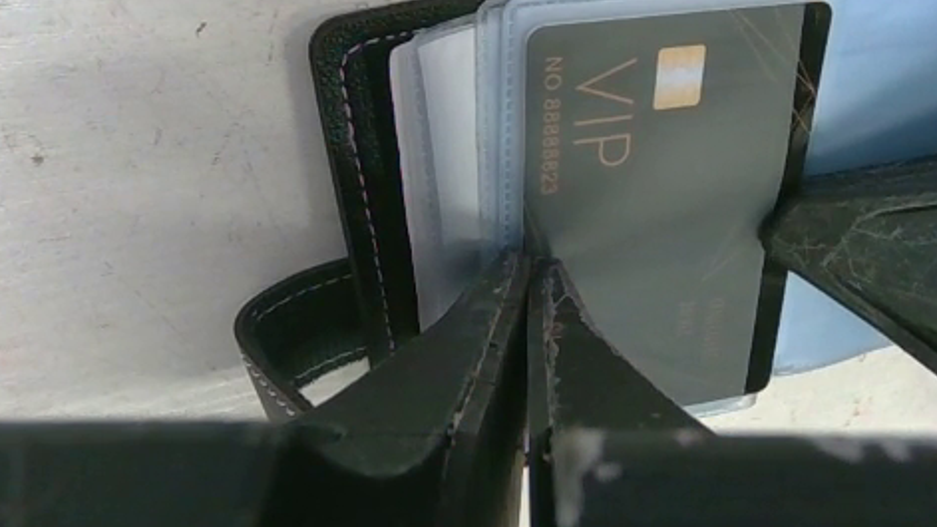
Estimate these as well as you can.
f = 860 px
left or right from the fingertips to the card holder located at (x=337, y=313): left
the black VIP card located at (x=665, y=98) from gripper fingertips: 4 centimetres
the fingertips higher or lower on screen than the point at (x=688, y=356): higher
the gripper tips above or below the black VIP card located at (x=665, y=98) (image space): below
